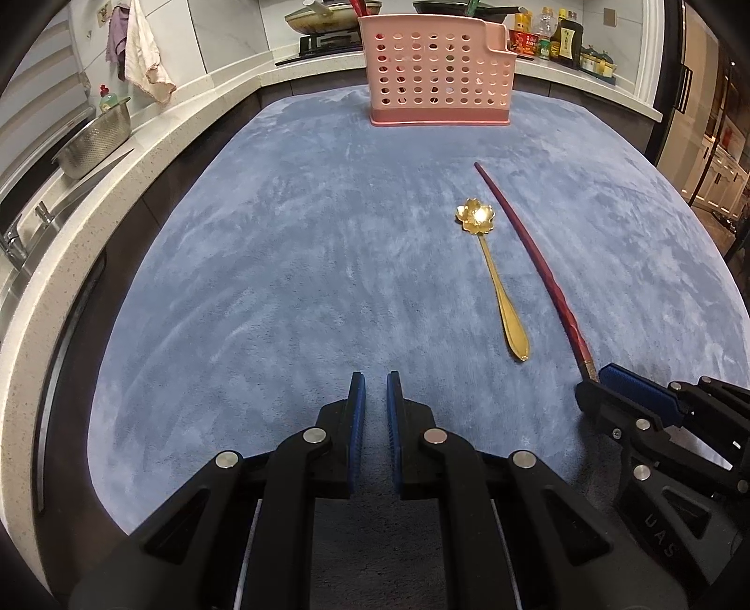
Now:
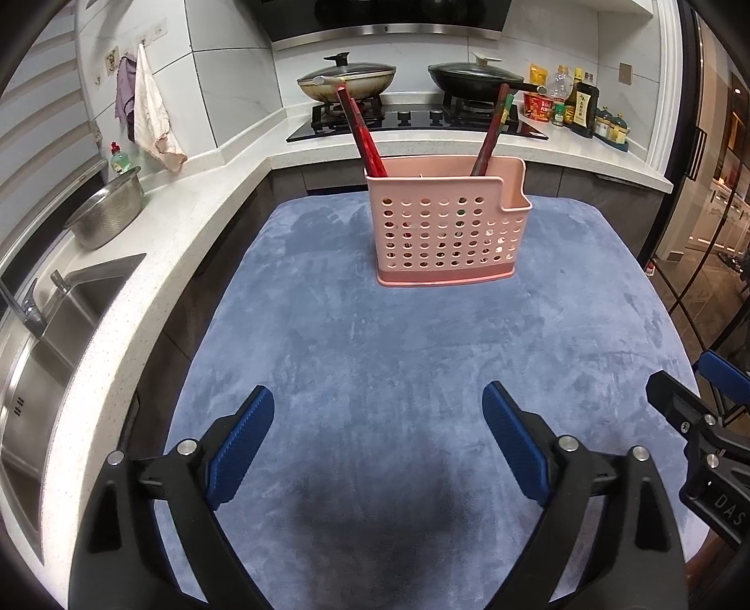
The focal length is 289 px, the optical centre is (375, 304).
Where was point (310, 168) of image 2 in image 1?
[299, 83]
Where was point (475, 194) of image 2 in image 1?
[461, 32]
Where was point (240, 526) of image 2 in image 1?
[191, 364]
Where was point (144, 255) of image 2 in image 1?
[130, 151]
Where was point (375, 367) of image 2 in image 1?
[375, 171]
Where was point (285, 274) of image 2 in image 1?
[276, 134]
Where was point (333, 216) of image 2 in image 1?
[325, 99]
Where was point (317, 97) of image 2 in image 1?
[305, 30]
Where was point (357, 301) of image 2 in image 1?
[353, 136]
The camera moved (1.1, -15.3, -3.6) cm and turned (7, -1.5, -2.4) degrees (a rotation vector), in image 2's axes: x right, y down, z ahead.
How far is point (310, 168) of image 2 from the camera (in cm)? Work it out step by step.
Same point in image 1: (299, 83)
Lens distortion: too large to triangulate
Depth ≈ 66.4 cm
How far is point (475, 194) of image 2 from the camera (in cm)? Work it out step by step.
Same point in image 1: (461, 32)
Lens distortion: too large to triangulate
Depth ≈ 26.1 cm
